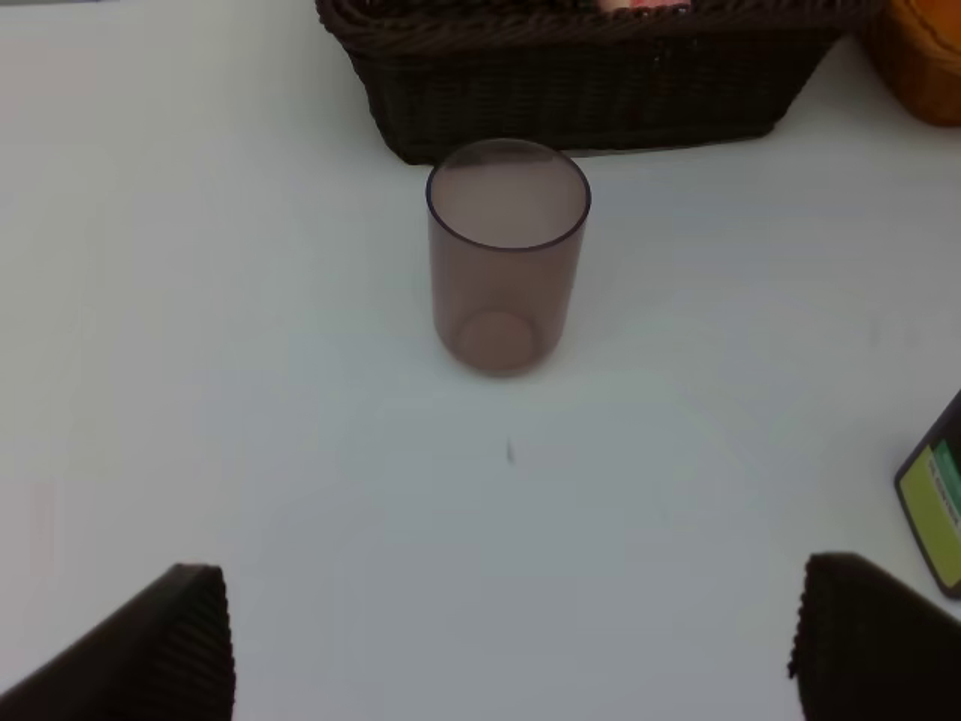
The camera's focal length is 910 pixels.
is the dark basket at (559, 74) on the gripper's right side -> Yes.
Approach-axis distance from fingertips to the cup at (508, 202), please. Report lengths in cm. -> 29.3cm.
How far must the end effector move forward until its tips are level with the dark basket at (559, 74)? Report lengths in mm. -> 393mm.
